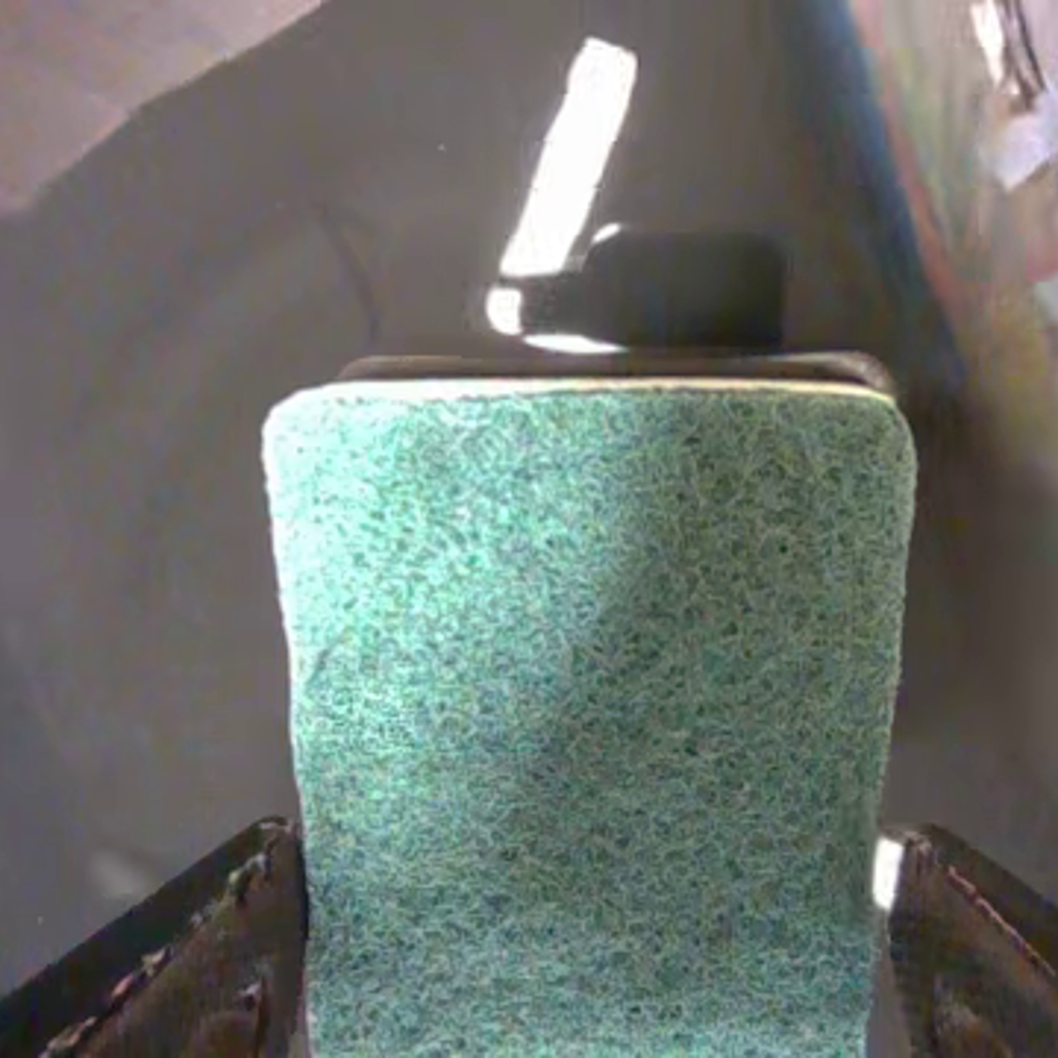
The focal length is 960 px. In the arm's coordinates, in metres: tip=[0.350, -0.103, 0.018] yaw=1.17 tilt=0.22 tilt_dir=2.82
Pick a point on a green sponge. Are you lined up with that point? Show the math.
Green sponge: pixel (589, 706)
Spot straight below the gripper: (592, 875)
Error right in the picture ≈ 0.000 m
Error up in the picture ≈ 0.021 m
Picture right, in the arm's axes = (cos(yaw), sin(yaw)) = (cos(1.17), sin(1.17)) = (0.390, 0.921)
Picture up, in the arm's axes = (-sin(yaw), cos(yaw)) = (-0.921, 0.390)
Move = error right × picture right + error up × picture up = 0.000 × (0.390, 0.921) + 0.021 × (-0.921, 0.390) = (-0.019, 0.008) m
Goal = tip + move = (0.350, -0.103) + (-0.019, 0.008) = (0.331, -0.095) m
Distance to move = √((-0.019)² + 0.008²) = 0.021 m
Lined up (within 0.02 m)? 0.021 ≥ 0.02, so no
